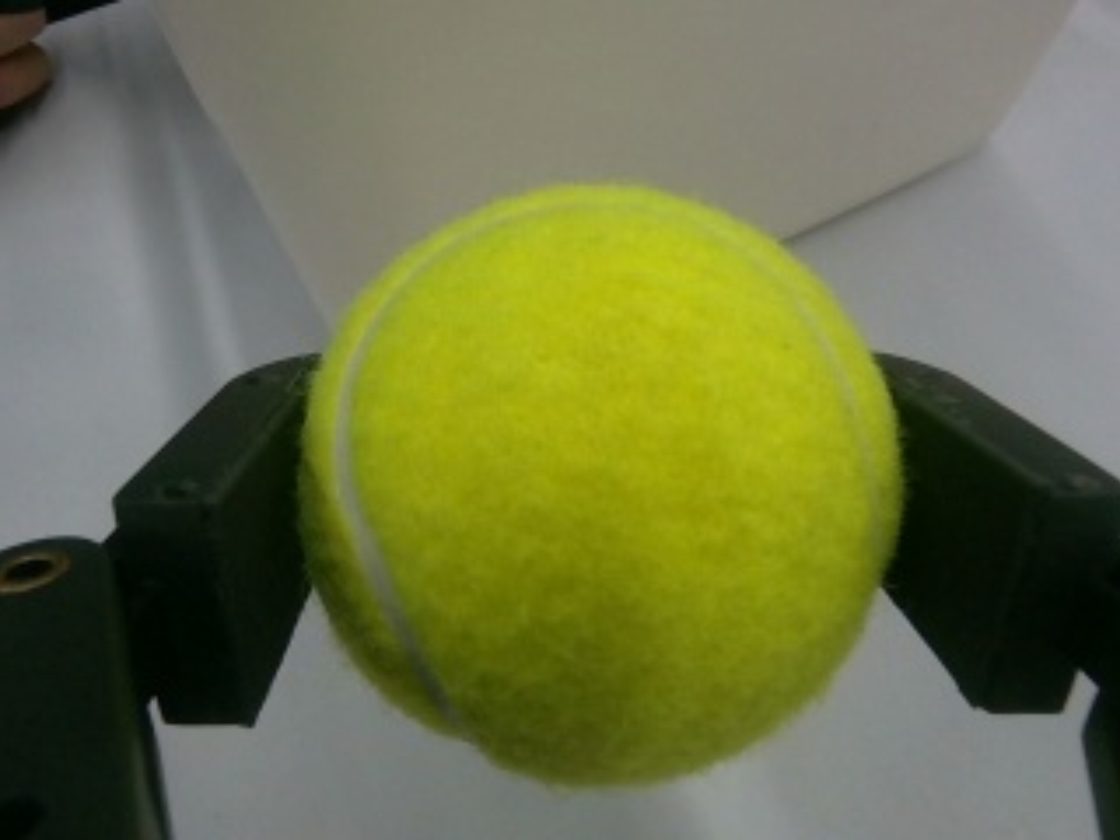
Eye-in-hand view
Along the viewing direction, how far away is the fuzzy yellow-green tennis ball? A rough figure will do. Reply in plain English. Looks like 7 cm.
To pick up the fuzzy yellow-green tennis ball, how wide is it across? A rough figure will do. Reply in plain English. Somewhere near 7 cm.
